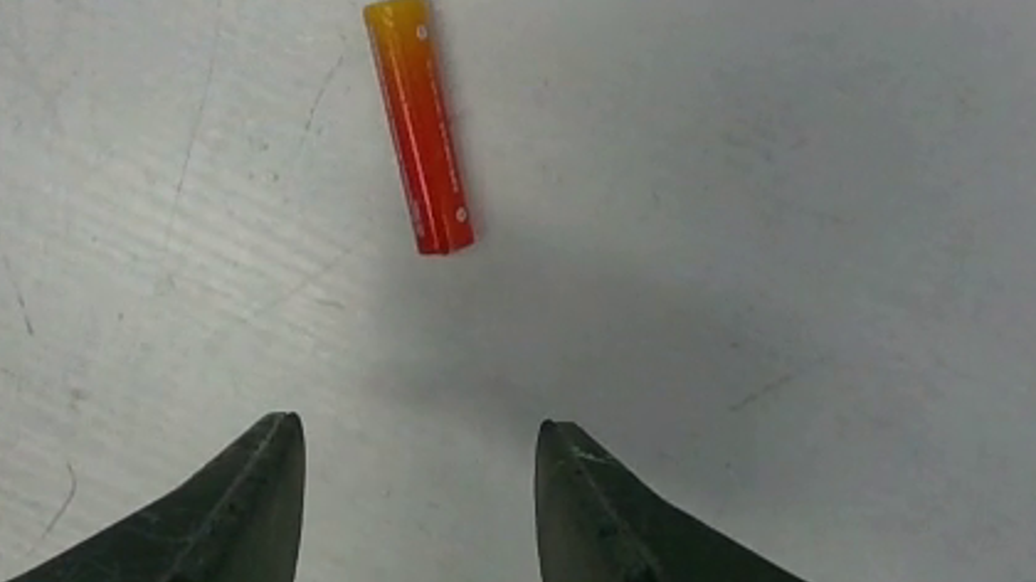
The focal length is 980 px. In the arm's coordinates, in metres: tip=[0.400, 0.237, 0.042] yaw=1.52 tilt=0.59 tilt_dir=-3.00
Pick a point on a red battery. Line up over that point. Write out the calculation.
Red battery: at (398, 20)
Spot straight below the gripper: (442, 365)
Offset right in the picture ≈ -0.006 m
Offset up in the picture ≈ 0.062 m
Picture right, in the arm's axes = (cos(yaw), sin(yaw)) = (cos(1.52), sin(1.52)) = (0.051, 0.999)
Picture up, in the arm's axes = (-sin(yaw), cos(yaw)) = (-0.999, 0.051)
Move = offset right * picture right + offset up * picture up = -0.006 * (0.051, 0.999) + 0.062 * (-0.999, 0.051) = (-0.062, -0.003) m
New position = tip + move = (0.400, 0.237) + (-0.062, -0.003) = (0.338, 0.234) m
Distance to move = sqrt((-0.062)^2 + (-0.003)^2) = 0.062 m
Lined up before the move (within 0.02 m)? 0.062 >= 0.02, so no
